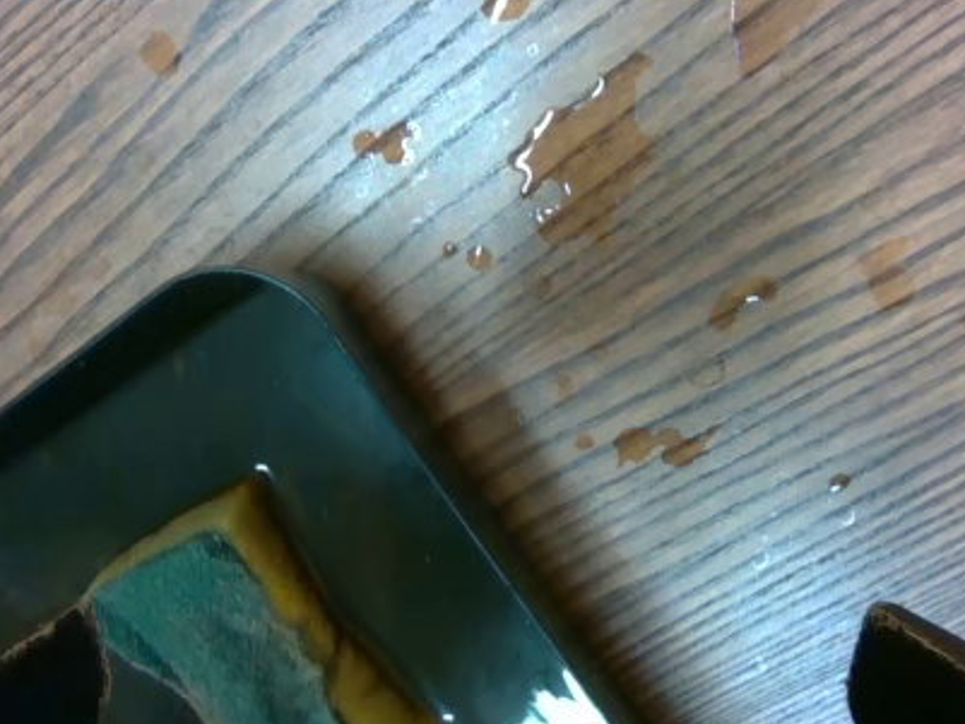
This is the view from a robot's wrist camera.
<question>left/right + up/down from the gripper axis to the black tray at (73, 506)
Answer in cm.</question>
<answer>Move the gripper 11.7 cm left and 6.2 cm down.</answer>
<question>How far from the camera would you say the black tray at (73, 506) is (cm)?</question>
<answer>It's about 22.5 cm away.</answer>
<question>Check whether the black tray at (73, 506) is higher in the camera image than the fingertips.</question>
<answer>Yes.</answer>
